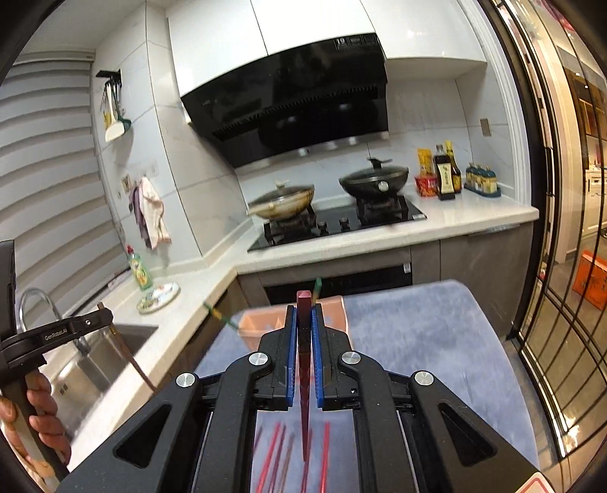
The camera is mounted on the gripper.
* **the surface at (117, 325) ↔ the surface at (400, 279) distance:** 1.13 m
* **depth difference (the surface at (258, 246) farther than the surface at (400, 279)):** 0.18 m
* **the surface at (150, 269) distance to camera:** 1.02 m
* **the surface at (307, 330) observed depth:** 0.11 m
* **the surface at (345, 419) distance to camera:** 0.31 m
